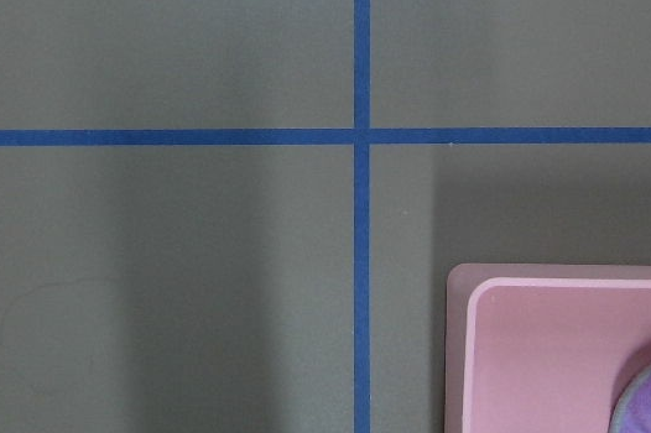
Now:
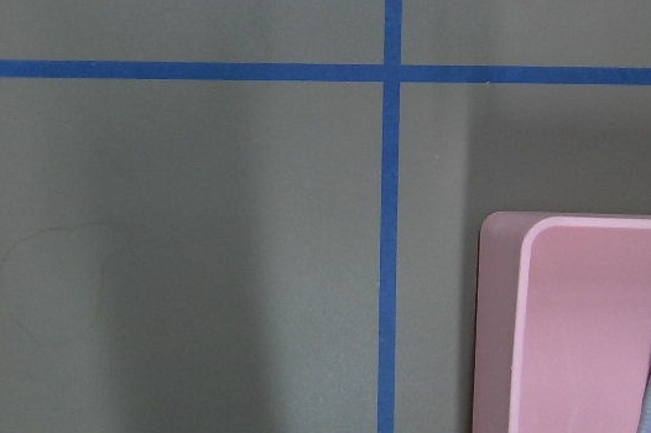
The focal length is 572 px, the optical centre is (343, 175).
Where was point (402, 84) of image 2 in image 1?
[372, 146]
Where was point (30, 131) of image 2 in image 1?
[30, 195]
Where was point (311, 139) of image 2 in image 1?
[288, 198]
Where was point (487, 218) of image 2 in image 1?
[452, 270]
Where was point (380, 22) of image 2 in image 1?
[350, 90]
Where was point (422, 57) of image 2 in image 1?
[389, 121]
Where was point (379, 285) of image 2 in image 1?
[353, 334]
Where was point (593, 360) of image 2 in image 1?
[557, 404]
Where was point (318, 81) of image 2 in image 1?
[294, 144]
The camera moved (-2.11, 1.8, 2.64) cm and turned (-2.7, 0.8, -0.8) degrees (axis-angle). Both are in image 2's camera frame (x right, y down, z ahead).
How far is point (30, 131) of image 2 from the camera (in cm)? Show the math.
Match in image 1: (30, 195)
Lens distortion: small
Without the rotation = (30, 195) rotated by (2.7, -0.8, 0.8) degrees = (20, 164)
Disparity in y = 164 - 131 = 33 px
Pixels from centre = 164 - 175 = -11 px
Depth = (focal length * move down - pixels from centre * move ahead) / disparity = (572 * 1.8 - (-11) * 2.64) / 33 = (1029.6 - (-29.04)) / 33 = 1058.64 / 33 = 32.1 cm
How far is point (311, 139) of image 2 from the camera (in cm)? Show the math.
Match in image 1: (288, 198)
Lens distortion: small
Without the rotation = (288, 198) rotated by (2.7, -0.8, 0.8) degrees = (280, 170)
Disparity in x = 280 - 311 = -31 px
Pixels from centre = 280 - 343 = -63 px
Depth = (focal length * move right - pixels from centre * move ahead) / disparity = (572 * (-2.11) - (-63) * 2.64) / (-31) = (-1206.92 - (-166.32)) / (-31) = -1040.6 / (-31) = 33.6 cm
